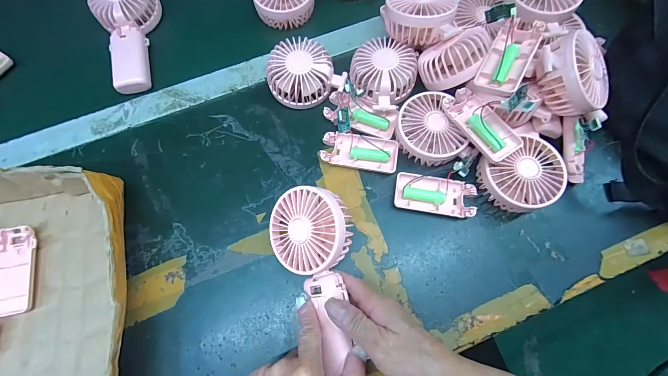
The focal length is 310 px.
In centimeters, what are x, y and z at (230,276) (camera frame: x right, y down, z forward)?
(-11.6, 10.0, 34.7)

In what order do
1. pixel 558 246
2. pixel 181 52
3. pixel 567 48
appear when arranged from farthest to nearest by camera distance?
pixel 181 52
pixel 558 246
pixel 567 48

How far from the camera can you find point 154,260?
353mm

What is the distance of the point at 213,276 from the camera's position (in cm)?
34.8

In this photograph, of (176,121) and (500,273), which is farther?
(176,121)

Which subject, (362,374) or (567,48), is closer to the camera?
(362,374)

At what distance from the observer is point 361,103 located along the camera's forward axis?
0.401 m

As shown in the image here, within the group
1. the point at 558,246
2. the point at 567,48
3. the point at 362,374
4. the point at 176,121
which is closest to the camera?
the point at 362,374

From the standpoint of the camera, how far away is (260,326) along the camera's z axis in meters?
0.331

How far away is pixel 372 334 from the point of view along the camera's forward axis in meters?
0.249

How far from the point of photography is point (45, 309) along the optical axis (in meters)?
0.332

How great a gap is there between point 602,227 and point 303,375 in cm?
38.0

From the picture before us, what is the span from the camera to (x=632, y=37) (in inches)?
14.77

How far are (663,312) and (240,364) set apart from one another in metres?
1.396

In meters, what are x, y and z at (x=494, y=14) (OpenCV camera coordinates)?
(0.180, -0.194, 0.345)

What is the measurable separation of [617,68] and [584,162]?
13.1 centimetres

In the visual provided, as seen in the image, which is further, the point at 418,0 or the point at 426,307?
the point at 418,0

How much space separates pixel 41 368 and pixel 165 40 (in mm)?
485

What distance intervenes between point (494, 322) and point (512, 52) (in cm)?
29.6

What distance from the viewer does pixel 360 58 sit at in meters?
0.397

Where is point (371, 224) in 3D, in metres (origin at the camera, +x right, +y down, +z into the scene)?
(0.044, 0.043, 0.365)

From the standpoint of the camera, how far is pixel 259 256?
0.354 meters

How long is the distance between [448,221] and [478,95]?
0.151m
